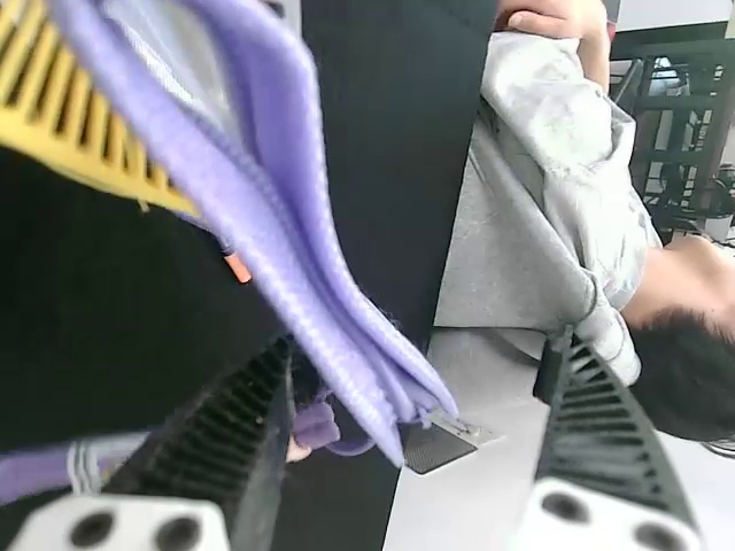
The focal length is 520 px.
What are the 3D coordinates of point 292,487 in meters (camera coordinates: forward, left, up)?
(0.469, 0.061, -0.194)

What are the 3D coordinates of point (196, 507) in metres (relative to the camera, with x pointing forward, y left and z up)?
(0.077, 0.024, -0.035)

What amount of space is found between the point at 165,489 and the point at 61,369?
260 mm

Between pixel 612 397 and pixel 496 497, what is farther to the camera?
pixel 496 497

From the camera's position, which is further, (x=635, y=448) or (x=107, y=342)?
(x=107, y=342)

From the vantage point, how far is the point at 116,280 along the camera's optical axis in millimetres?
314

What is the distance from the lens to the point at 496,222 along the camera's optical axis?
23.09 inches

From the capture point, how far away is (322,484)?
50.0 cm

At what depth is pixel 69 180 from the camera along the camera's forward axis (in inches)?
11.20

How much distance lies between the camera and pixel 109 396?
1.073 ft

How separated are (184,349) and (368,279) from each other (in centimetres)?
18.8

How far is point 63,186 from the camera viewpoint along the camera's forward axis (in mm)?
283

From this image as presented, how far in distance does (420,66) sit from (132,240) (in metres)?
0.306

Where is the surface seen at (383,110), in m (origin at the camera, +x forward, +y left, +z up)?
(0.456, -0.020, 0.140)

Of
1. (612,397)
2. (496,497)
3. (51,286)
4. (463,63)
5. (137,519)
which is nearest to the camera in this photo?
(137,519)

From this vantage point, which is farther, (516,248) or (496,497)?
(496,497)

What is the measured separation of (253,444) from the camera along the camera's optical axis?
9.5 centimetres

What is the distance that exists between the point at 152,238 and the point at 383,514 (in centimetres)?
42.8

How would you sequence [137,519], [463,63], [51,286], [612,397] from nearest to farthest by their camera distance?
[137,519] → [612,397] → [51,286] → [463,63]

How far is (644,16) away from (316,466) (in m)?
2.414

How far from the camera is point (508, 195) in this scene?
570 millimetres

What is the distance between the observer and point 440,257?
57.0 cm

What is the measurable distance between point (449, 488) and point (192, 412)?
1145mm
